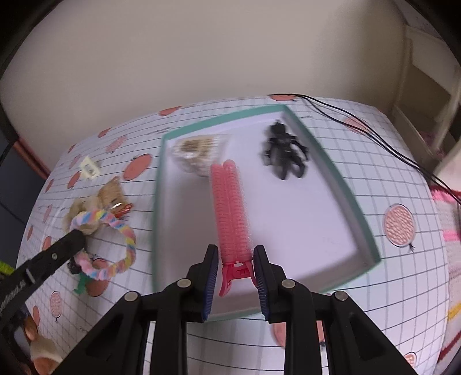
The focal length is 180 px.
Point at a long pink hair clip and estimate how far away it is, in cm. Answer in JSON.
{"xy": [229, 208], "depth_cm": 12.9}
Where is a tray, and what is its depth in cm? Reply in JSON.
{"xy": [359, 219], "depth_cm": 15.5}
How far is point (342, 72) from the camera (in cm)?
28.5
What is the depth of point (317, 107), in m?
0.301
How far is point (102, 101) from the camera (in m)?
0.409
